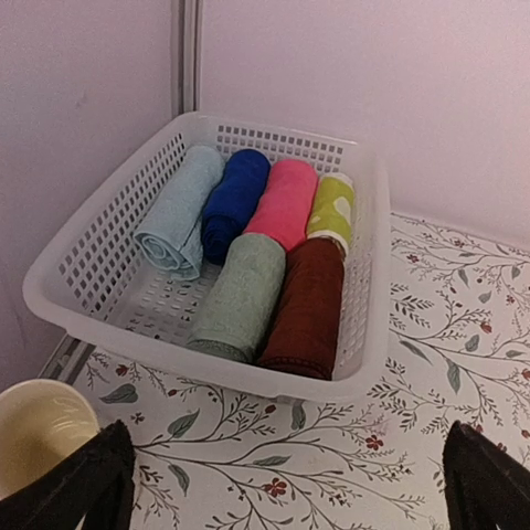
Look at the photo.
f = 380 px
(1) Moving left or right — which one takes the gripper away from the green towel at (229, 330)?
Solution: Right.
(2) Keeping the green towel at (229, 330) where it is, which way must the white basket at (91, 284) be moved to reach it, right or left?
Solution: Right.
